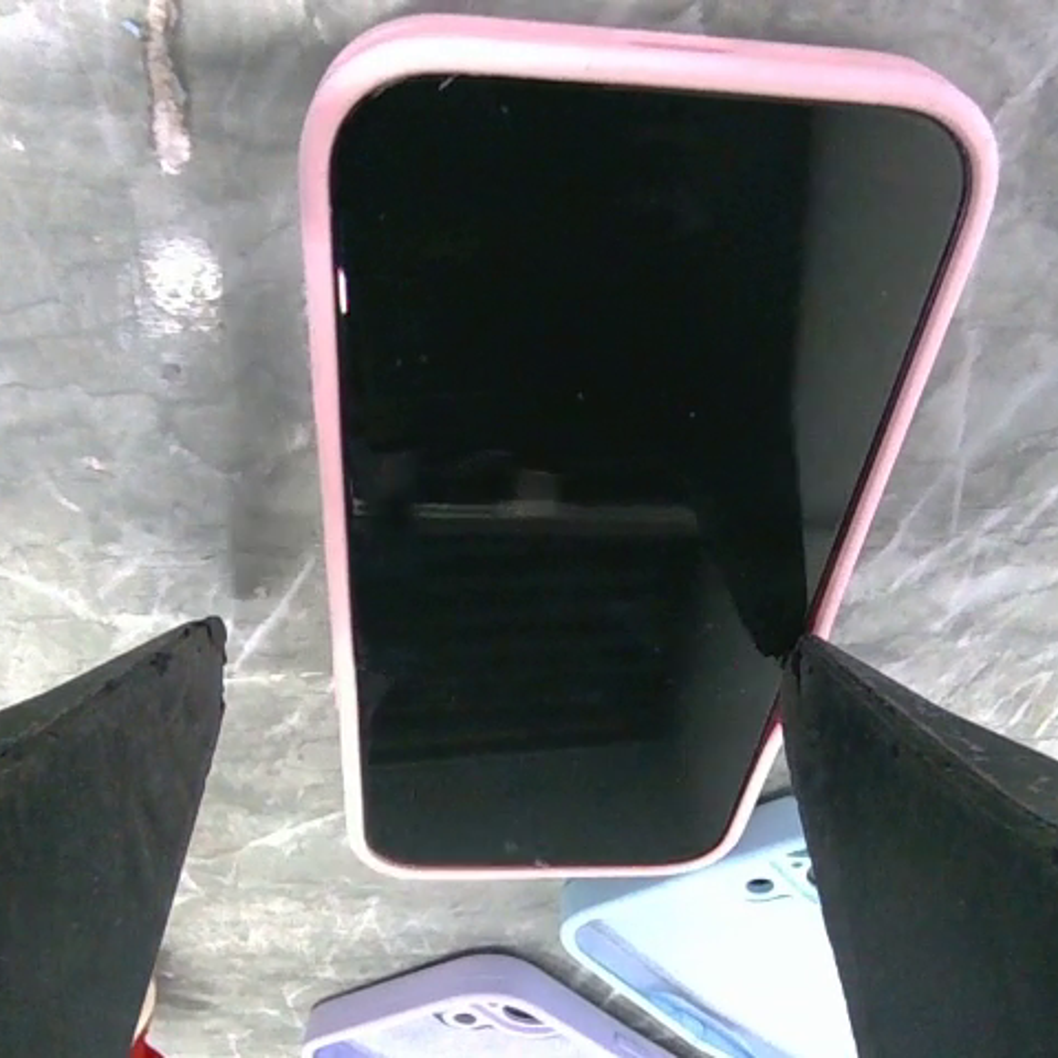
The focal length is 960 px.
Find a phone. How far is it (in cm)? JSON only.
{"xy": [644, 225], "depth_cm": 10.8}
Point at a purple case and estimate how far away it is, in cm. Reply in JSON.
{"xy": [483, 1003], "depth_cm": 24.8}
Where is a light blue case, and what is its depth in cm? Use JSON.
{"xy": [704, 942], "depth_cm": 23.3}
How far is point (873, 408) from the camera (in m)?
0.125
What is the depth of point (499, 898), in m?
0.221
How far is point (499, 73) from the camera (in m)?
0.097
